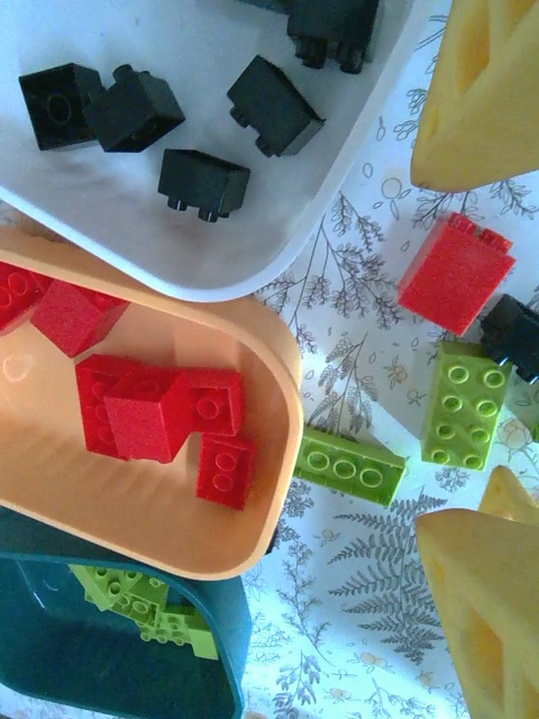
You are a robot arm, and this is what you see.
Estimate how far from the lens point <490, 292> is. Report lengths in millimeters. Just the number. 182
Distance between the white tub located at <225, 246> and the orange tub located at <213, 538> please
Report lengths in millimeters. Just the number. 171
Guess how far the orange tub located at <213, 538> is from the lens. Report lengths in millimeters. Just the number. 263
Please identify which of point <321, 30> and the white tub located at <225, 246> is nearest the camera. point <321, 30>
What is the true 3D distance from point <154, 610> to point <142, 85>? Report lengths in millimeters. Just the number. 364
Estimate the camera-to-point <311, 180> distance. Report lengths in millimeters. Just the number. 209
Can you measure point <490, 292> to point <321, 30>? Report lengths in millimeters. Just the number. 120
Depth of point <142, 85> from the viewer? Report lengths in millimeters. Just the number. 182
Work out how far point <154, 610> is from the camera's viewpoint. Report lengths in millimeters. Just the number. 352
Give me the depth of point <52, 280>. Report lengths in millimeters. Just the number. 246
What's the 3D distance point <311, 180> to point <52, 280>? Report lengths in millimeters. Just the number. 153
